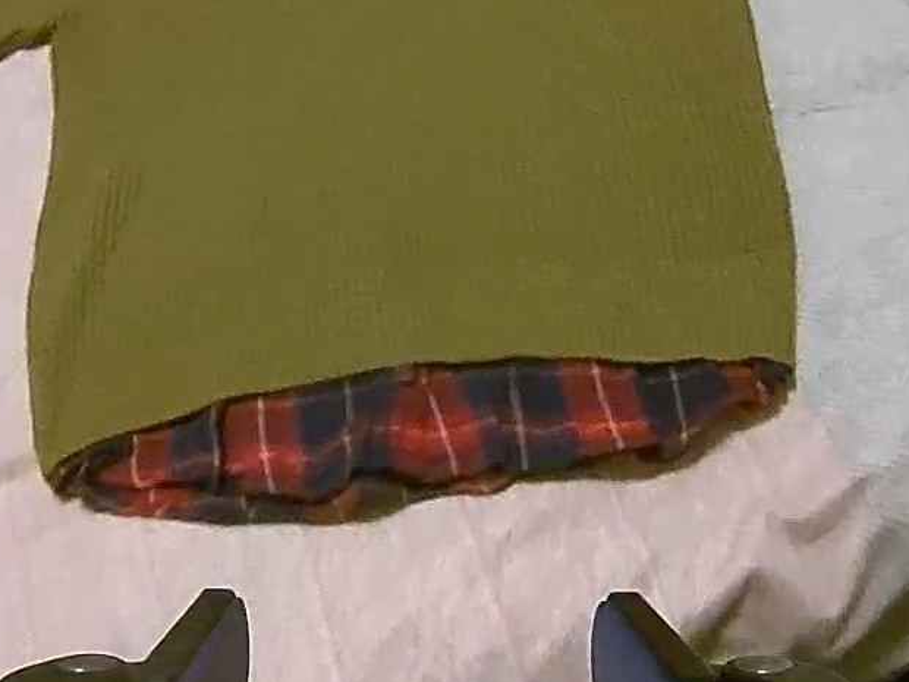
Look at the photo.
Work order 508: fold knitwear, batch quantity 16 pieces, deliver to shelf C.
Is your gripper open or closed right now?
It's open.
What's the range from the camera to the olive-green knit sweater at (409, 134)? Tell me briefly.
From where the picture was taken, the olive-green knit sweater at (409, 134) is about 612mm away.
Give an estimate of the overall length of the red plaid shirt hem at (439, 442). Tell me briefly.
The estimated length of the red plaid shirt hem at (439, 442) is 358mm.
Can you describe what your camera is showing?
An olive-green ribbed garment with red and navy plaid fabric showing at its bottom edge lies on pale, wrinkled cloth, with two dark gripper fingers at the bottom of the view.
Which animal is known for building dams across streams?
The beaver.
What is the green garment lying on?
A pale, wrinkled cloth.
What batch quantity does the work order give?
16 pieces
